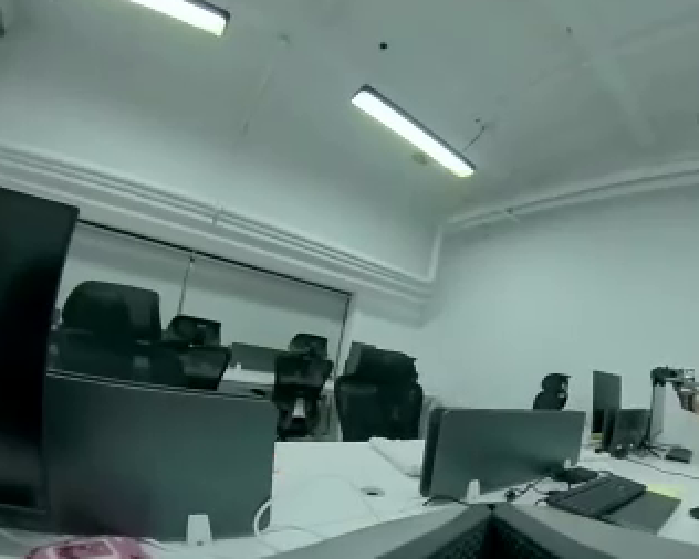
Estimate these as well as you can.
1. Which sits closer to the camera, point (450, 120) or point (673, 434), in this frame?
point (673, 434)
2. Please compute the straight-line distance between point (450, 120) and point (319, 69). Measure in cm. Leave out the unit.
124
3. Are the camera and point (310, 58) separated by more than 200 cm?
Yes
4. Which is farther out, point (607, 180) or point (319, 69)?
point (319, 69)
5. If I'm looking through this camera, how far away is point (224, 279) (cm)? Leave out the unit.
374
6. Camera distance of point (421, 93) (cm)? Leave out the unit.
286
